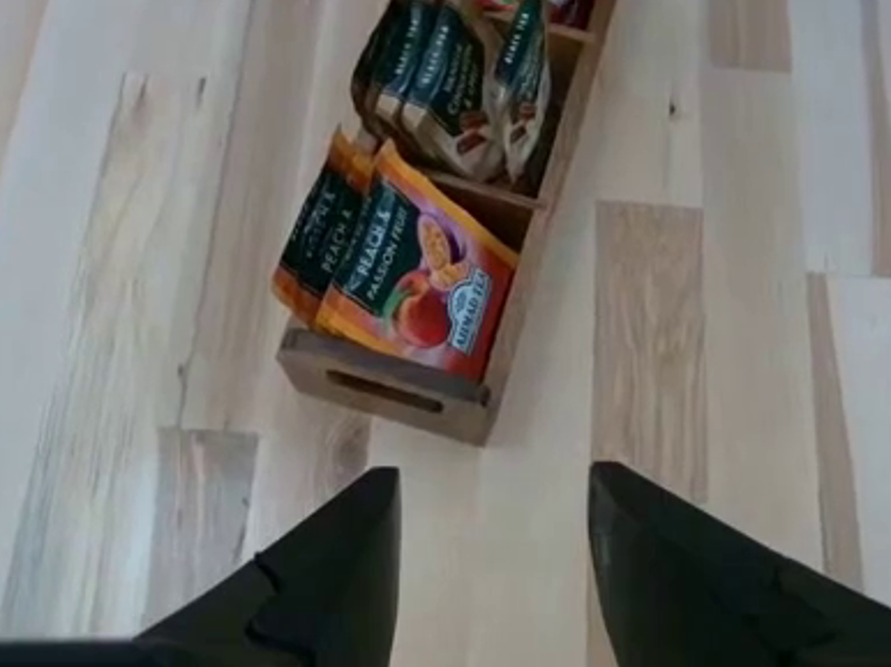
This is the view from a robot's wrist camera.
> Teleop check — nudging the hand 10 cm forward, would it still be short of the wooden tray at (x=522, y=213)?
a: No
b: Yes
b
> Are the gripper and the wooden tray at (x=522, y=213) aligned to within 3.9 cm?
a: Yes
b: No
a
